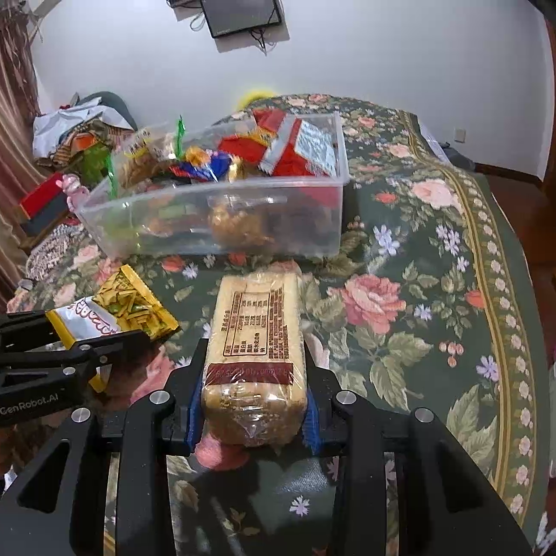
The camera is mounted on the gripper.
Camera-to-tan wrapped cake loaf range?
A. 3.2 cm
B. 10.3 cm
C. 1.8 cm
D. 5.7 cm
B
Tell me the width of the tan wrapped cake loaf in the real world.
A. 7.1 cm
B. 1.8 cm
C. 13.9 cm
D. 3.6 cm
D
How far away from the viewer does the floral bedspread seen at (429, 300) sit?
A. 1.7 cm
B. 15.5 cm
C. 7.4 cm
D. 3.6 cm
B
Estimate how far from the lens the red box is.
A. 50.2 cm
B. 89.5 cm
B
